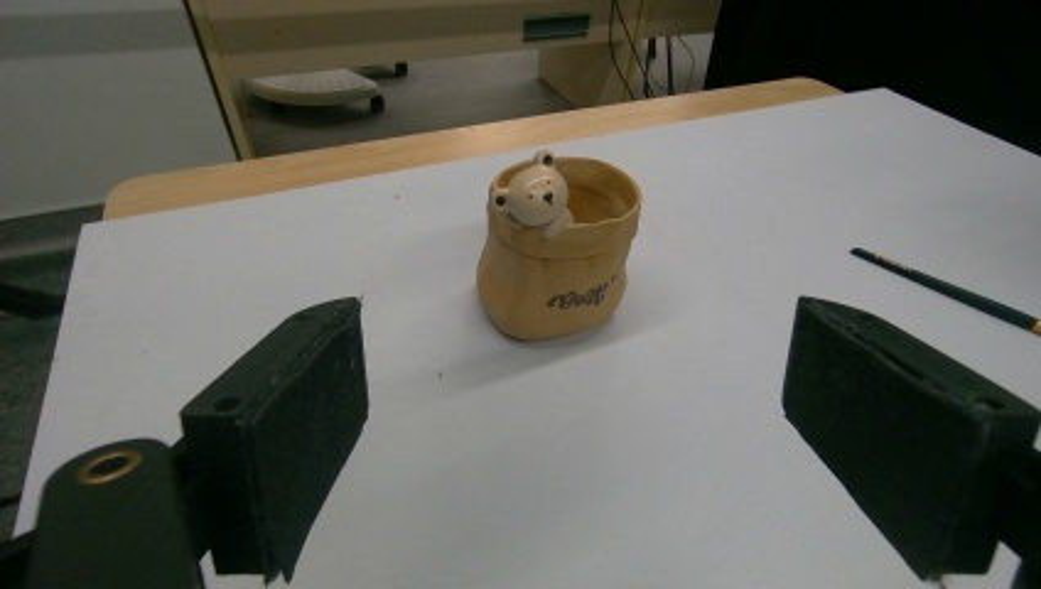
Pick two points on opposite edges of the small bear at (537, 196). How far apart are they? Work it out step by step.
Physical span ≈ 3.2 cm
Endpoints: (519, 172), (561, 226)
Span in pixels = √((561 − 519)² + (226 − 172)²) = 68 px
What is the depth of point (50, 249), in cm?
124.0
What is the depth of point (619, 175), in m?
0.286
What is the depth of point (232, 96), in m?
1.241
